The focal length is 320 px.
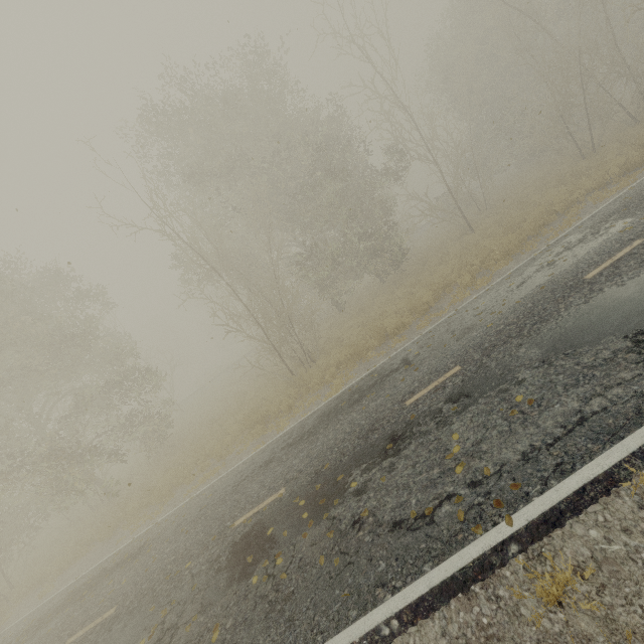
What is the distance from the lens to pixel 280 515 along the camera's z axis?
679cm

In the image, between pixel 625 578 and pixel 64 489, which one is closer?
pixel 625 578

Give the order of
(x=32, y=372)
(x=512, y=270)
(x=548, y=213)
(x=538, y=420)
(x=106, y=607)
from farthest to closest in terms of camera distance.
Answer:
(x=32, y=372), (x=548, y=213), (x=512, y=270), (x=106, y=607), (x=538, y=420)

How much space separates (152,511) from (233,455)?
4156mm

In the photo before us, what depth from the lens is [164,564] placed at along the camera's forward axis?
318 inches

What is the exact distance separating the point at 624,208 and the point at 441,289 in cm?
610

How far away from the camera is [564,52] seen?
52.5 feet

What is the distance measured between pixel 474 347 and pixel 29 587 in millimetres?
20831

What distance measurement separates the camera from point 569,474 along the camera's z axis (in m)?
3.97

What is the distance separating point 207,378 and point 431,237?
32777mm

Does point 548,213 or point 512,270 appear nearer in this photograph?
point 512,270

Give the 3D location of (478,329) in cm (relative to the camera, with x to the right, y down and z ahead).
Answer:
(411, 20, 846)

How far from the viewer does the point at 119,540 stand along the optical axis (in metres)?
12.3

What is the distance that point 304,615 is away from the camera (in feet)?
14.9

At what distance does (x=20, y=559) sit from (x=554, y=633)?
2999cm

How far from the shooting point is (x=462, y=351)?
26.1 feet

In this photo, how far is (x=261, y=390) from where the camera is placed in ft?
60.6

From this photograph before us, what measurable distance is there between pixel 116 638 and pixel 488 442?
27.8ft

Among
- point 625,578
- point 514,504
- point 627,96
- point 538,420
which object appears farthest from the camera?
point 627,96

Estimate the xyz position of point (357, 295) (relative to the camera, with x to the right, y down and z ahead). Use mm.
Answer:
(2983, -2227, 26891)

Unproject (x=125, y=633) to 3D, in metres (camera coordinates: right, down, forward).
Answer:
(-4.05, 6.41, 6.62)

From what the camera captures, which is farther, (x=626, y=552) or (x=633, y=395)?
(x=633, y=395)
